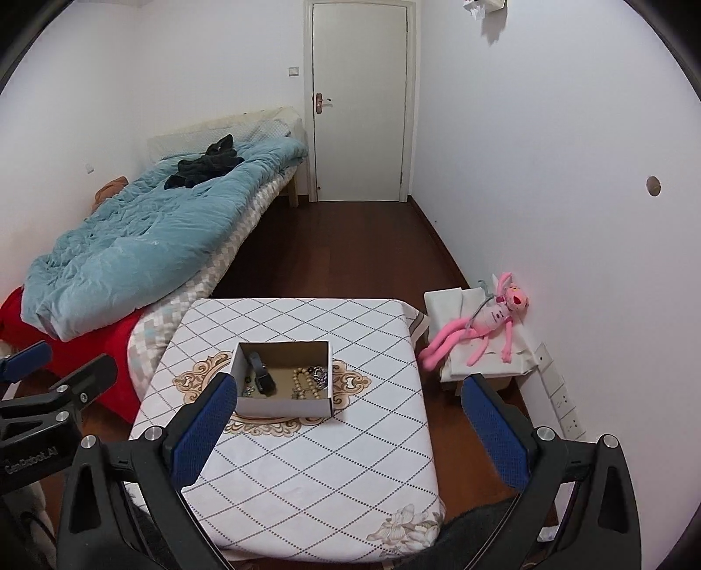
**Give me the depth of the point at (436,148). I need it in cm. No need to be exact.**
154 centimeters

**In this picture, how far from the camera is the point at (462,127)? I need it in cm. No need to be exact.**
112 centimeters

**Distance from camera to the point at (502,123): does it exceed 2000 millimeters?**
Nope

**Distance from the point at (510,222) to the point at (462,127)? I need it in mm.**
662 millimeters

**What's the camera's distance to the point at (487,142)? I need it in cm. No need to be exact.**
92 centimeters

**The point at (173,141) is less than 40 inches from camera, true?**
Nope

